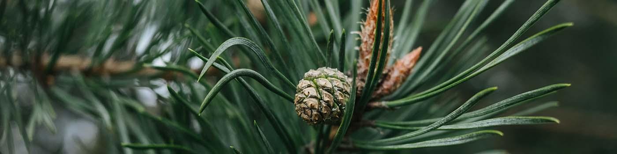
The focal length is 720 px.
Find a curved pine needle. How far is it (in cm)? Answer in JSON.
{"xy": [484, 124], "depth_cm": 18.6}
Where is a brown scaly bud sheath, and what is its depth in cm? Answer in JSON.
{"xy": [396, 74], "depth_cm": 22.7}
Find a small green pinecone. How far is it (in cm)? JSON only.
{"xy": [322, 96], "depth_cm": 20.3}
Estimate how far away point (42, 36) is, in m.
0.30
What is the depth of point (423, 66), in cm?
24.3
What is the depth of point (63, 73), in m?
0.31
